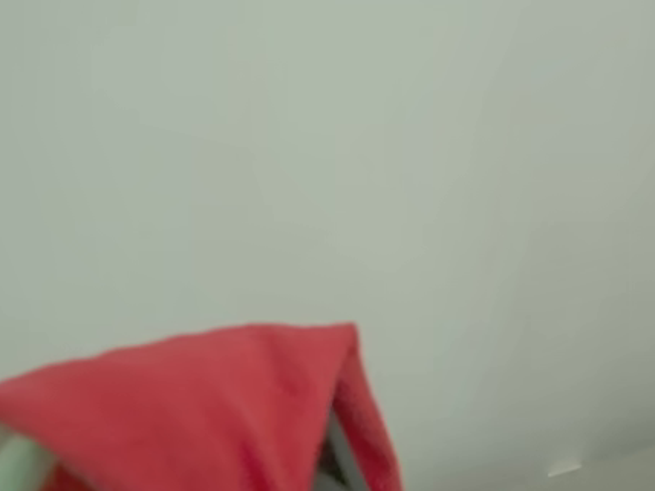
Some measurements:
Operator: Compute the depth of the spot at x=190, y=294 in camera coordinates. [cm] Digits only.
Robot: 68.5
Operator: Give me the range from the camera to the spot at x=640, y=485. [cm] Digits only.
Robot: 71.8
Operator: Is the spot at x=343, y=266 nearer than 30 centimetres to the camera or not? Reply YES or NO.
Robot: NO.
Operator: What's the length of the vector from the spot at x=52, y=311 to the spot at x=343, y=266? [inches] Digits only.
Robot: 12.3
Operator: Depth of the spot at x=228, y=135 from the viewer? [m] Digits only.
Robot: 0.675
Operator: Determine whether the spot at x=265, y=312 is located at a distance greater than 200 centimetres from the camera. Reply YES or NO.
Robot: NO.
